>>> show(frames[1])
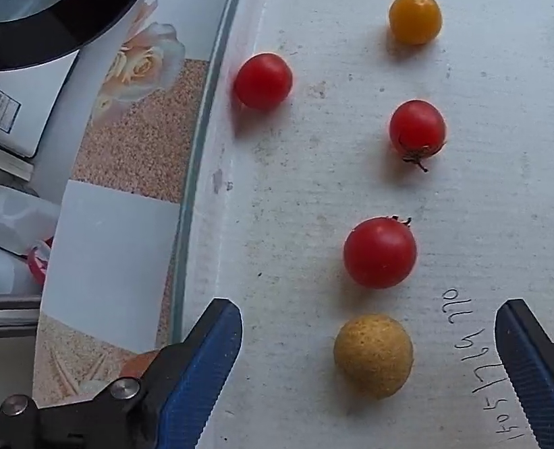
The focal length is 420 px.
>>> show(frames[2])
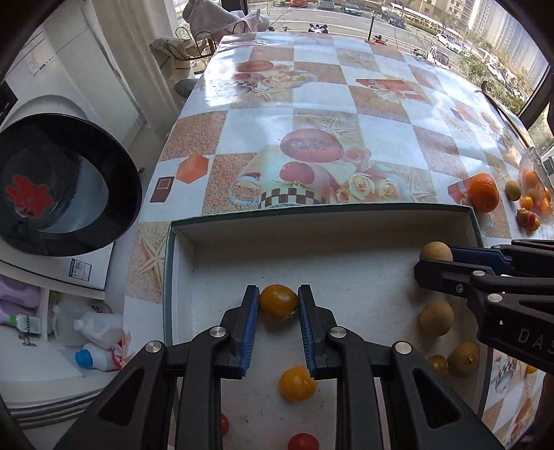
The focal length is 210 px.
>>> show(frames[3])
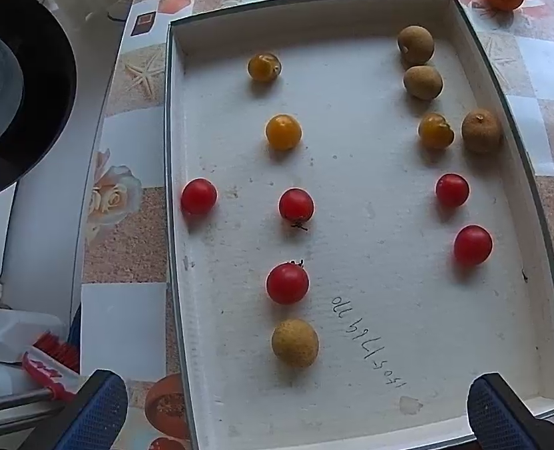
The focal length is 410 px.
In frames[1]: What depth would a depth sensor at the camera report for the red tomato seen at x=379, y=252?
12.1cm
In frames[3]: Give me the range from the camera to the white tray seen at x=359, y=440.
20.4cm
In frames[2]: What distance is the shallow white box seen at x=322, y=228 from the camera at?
12.9cm
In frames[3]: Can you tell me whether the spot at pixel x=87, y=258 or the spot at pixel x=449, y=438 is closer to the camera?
the spot at pixel x=449, y=438
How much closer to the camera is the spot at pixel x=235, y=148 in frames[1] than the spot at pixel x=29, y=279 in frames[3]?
69.9cm
